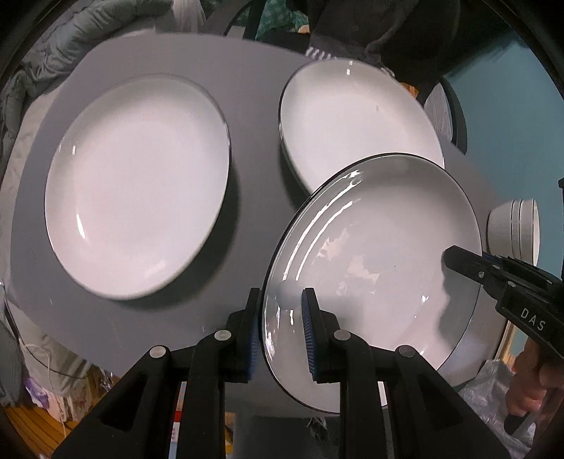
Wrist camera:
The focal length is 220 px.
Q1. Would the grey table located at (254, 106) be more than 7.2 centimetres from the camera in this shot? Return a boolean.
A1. true

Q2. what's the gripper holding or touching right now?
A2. it's at the edge of a round white dish with a thin dark rim.

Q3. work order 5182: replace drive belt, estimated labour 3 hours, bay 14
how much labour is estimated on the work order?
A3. 3 hours

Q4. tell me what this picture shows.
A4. a wide-angle view down onto a grey table with round white dishes on it, a black gripper reaching in and a hand at the right edge.

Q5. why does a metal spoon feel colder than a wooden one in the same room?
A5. metal conducts heat away from your hand faster than wood does.

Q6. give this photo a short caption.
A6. white dishes on a grey table

